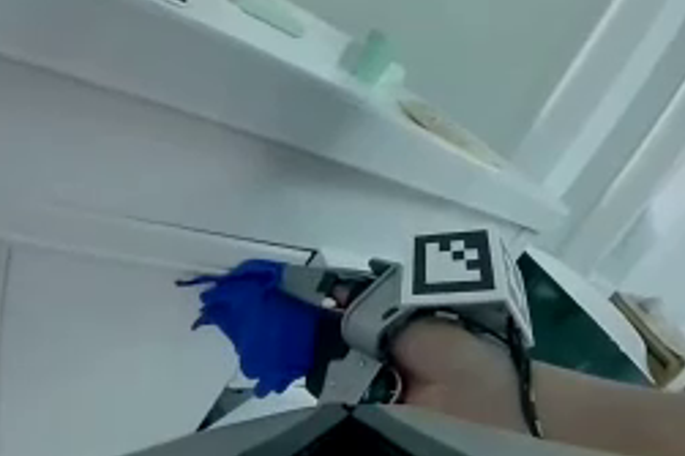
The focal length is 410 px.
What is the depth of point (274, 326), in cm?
32.0
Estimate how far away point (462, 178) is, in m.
0.394
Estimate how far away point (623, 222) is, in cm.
226.1
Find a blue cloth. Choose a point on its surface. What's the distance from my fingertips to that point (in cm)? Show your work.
Where the fingertips would meet: pixel (384, 397), depth ≈ 11.0 cm
Blue cloth: pixel (268, 326), depth ≈ 32.1 cm
Forward = object depth - fingertip depth = 32.1 - 11.0 = 21.1 cm
Right of the fingertips ≈ -7.8 cm
Down from the fingertips ≈ 4.2 cm
Distance = sqrt(forward^2 + right^2 + down^2) = sqrt(21.1^2 + (-7.8)^2 + 4.2^2) = 22.9 cm
